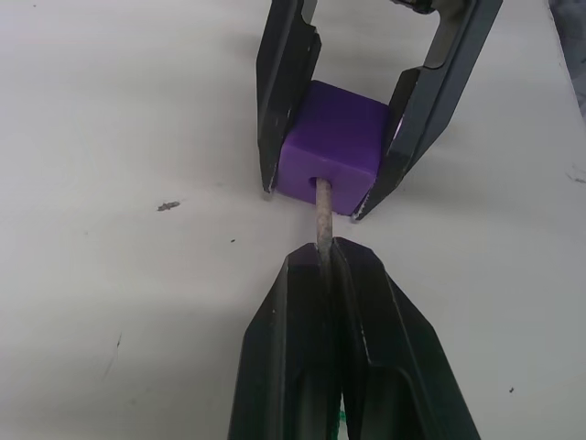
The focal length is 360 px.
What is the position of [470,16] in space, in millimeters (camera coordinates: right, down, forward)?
(43, -49, 86)

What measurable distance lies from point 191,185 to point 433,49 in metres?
0.080

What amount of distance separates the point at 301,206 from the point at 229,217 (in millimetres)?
24

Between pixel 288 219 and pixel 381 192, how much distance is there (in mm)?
30

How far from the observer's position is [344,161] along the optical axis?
99mm

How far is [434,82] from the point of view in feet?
0.296

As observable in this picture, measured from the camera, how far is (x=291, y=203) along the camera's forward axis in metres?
0.119

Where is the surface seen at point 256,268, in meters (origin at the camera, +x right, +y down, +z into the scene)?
(-0.011, 0.014, 0.106)

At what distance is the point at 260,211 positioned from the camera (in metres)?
0.114

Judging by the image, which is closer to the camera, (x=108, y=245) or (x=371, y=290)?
(x=371, y=290)

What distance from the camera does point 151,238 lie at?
10.7 centimetres

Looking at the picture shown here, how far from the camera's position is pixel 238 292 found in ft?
0.335

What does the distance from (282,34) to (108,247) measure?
0.252 ft

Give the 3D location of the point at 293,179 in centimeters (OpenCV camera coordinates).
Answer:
(0.0, -1.2, 11.1)

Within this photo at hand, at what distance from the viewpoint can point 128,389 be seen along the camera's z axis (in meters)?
0.092

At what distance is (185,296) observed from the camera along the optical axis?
0.328 feet

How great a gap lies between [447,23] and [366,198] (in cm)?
5.0

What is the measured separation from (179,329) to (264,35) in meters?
0.081

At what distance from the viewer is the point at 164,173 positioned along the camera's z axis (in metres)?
0.116
